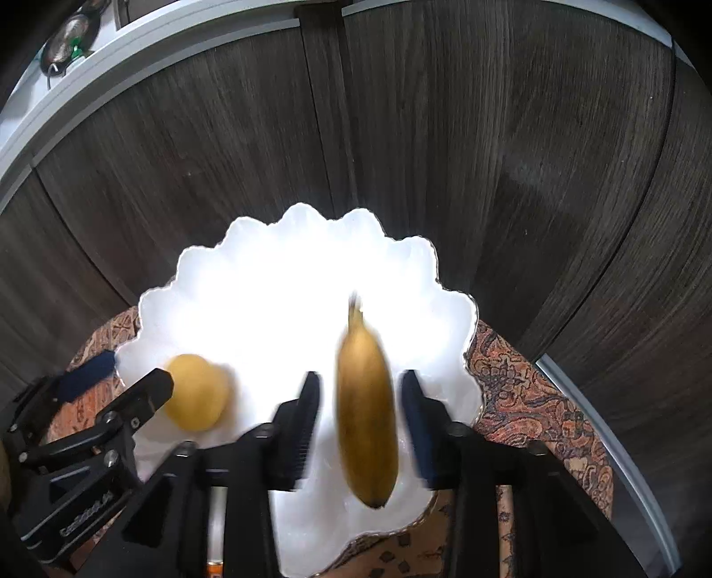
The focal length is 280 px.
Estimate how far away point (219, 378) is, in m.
0.193
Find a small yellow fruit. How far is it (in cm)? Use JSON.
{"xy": [196, 404], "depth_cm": 16.6}
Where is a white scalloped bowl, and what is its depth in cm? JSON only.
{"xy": [260, 303], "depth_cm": 24.9}
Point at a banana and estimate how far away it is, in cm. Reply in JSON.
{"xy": [364, 390], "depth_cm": 10.6}
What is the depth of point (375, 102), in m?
0.268
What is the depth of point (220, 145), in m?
0.283
